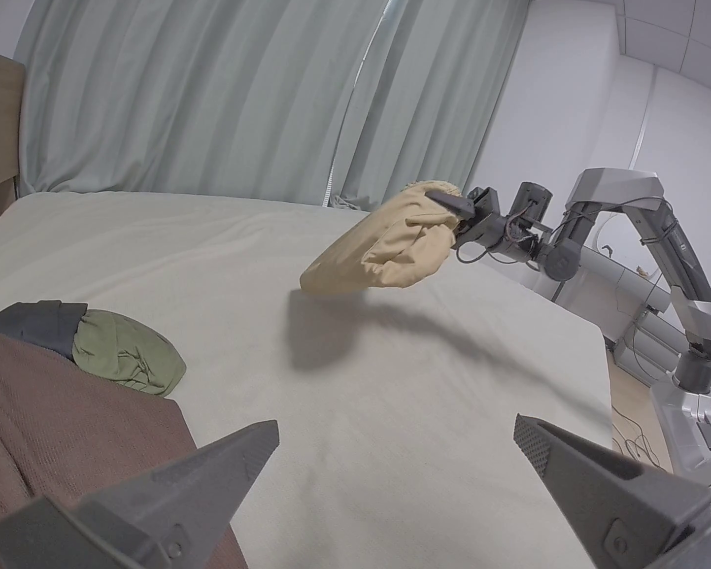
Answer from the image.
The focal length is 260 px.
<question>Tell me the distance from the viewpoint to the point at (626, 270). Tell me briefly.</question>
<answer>The distance between the lens and the point at (626, 270) is 142.4 cm.</answer>
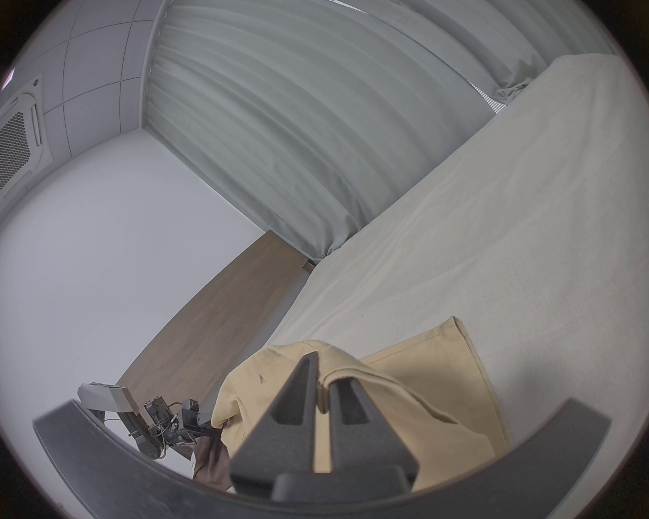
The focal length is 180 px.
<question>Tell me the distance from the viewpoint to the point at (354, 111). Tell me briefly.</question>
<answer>The distance between the lens and the point at (354, 111) is 70.3 cm.</answer>
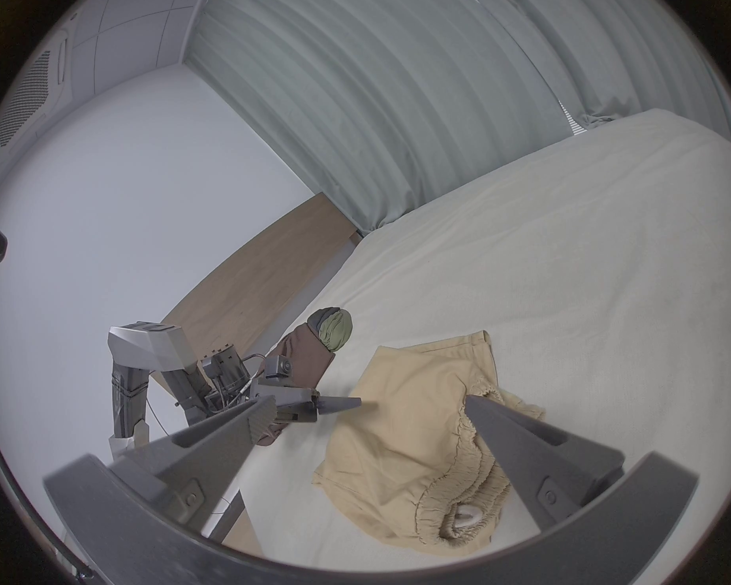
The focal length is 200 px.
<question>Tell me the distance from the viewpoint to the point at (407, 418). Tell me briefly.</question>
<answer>The distance between the lens and the point at (407, 418) is 23.1 cm.</answer>
